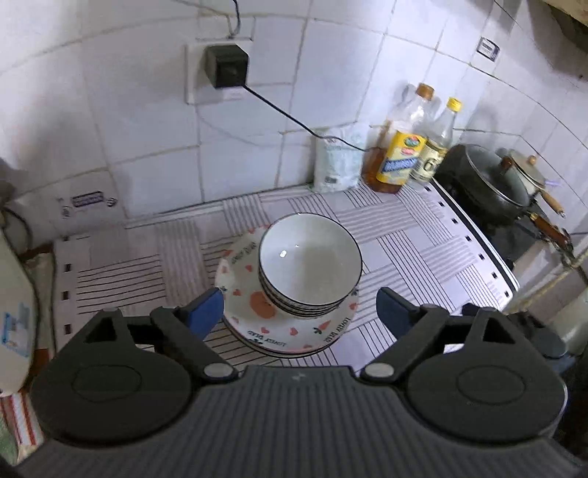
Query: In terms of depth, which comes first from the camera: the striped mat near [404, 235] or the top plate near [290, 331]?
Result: the top plate
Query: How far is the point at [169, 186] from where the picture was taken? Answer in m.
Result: ~0.417 meters
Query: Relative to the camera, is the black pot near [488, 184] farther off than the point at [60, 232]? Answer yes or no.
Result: yes
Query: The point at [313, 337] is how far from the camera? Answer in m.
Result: ~0.302 meters
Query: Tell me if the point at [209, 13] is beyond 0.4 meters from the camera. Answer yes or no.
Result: no
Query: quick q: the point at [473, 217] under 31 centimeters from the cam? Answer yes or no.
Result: no
